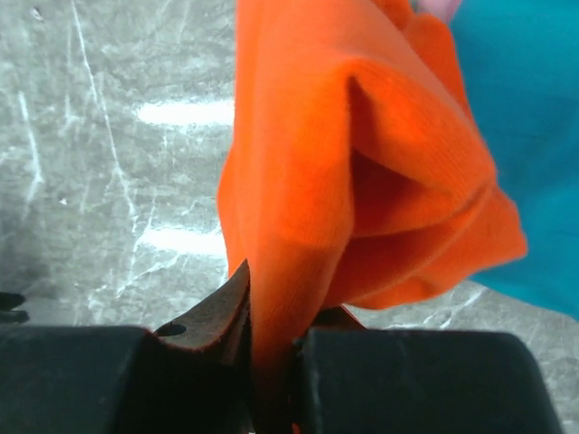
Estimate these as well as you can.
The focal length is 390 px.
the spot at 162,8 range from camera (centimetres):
35.1
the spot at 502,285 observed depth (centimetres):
22.9
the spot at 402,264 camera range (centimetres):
10.3
